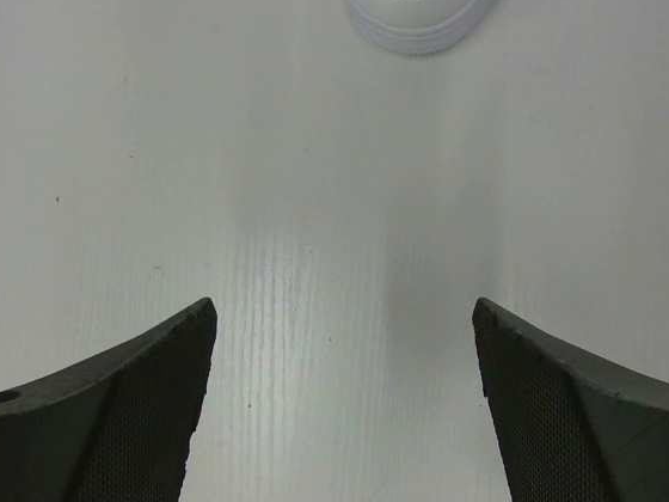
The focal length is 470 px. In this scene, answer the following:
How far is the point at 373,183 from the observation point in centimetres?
25.8

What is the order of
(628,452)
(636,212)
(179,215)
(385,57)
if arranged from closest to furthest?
(628,452) → (636,212) → (385,57) → (179,215)

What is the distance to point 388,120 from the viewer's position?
0.846 ft

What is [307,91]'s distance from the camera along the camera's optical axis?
0.268 m

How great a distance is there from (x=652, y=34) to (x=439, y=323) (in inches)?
7.34

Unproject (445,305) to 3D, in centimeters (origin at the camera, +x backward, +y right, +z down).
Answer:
(-24.7, 5.9, 2.9)

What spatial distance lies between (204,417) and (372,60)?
22.5 cm

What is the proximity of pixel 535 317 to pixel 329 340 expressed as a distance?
110 mm

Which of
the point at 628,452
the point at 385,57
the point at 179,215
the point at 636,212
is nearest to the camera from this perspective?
the point at 628,452

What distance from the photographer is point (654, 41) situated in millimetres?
232

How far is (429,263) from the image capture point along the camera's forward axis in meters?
0.250

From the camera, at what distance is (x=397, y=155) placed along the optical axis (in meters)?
0.256

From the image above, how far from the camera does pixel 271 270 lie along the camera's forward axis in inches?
10.52

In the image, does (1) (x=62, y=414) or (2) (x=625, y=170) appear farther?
(2) (x=625, y=170)

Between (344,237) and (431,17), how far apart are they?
4.70 inches

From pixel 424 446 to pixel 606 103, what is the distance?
0.203 m

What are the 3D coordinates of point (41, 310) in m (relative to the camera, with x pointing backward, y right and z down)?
(-0.296, -0.184, 0.037)

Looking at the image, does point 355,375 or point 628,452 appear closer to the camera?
point 628,452

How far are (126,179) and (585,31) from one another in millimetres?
275

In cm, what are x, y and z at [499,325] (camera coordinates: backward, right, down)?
(-12.0, 4.3, 1.9)

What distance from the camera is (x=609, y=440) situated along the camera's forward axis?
0.229 ft

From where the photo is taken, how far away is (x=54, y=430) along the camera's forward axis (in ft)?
0.226

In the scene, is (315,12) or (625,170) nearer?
(625,170)
